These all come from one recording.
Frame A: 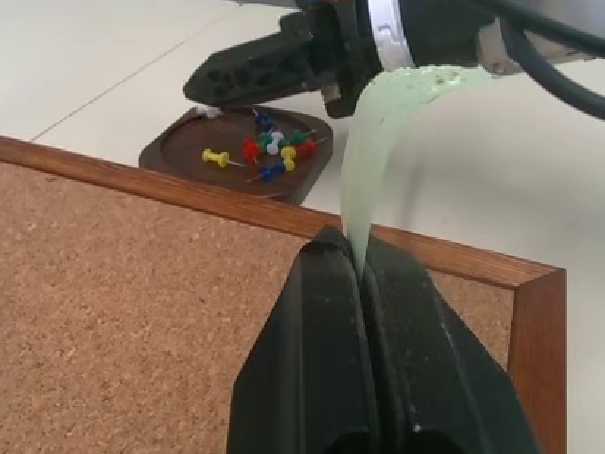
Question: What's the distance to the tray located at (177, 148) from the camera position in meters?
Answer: 0.301

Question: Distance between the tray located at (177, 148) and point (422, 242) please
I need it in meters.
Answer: 0.138

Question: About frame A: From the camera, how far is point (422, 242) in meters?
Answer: 0.241

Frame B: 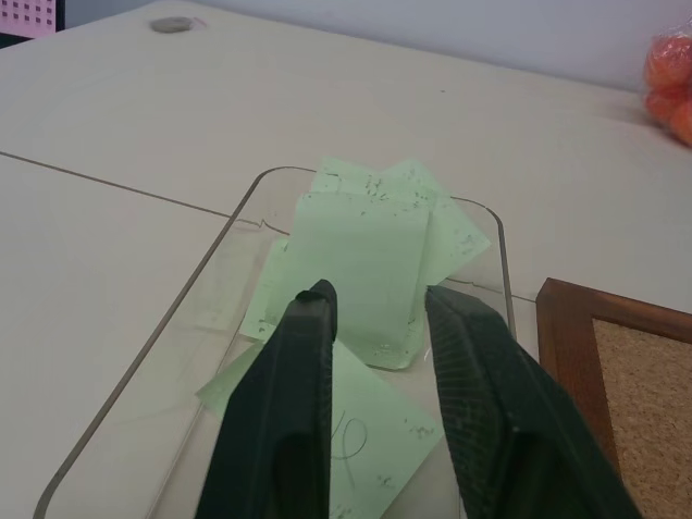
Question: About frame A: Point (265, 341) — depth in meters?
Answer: 0.071

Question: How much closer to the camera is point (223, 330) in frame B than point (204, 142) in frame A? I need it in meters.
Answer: 0.125

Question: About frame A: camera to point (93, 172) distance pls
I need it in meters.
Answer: 0.276

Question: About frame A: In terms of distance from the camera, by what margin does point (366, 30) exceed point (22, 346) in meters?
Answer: 0.032

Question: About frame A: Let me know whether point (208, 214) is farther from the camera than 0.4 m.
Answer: No

